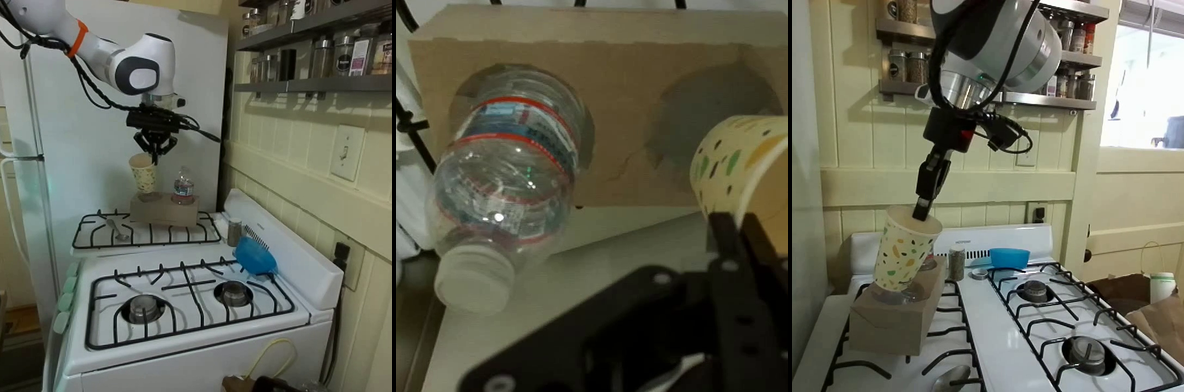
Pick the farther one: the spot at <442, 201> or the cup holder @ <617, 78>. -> cup holder @ <617, 78>
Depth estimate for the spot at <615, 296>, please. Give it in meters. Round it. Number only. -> 0.11
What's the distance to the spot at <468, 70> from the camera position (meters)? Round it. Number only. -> 0.26
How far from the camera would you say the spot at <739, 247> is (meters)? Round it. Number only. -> 0.14
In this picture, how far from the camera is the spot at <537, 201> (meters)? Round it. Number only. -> 0.21
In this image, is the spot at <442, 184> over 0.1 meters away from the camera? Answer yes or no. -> Yes
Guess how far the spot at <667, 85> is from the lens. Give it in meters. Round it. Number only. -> 0.26
